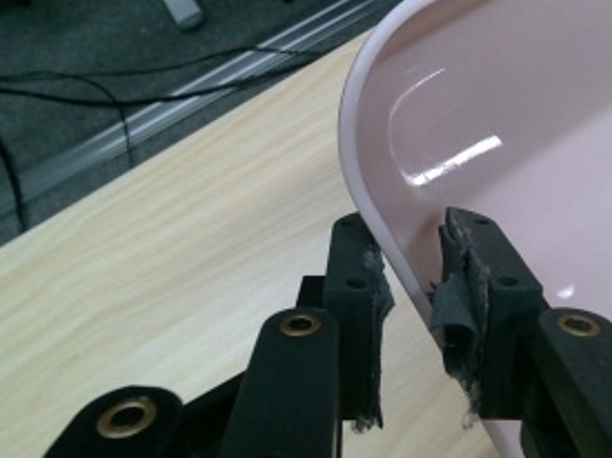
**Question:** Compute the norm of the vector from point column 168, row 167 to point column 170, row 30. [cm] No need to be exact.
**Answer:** 109cm

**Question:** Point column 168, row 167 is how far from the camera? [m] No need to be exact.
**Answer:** 0.35m

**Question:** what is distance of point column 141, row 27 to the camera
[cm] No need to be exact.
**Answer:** 132cm

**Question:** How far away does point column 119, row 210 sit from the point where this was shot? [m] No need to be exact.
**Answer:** 0.35m

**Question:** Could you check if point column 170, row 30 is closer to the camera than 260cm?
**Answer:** Yes

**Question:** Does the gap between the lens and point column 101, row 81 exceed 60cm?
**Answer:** Yes

